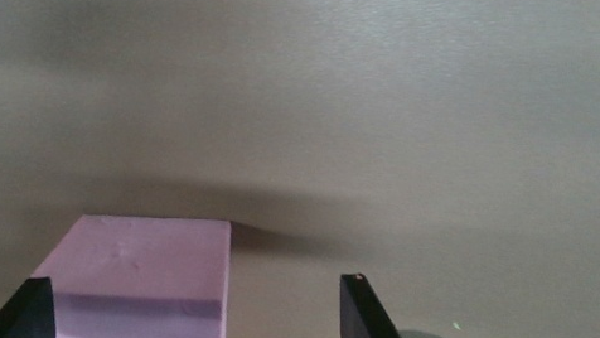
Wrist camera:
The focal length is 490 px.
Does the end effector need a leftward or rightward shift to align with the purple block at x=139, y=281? left
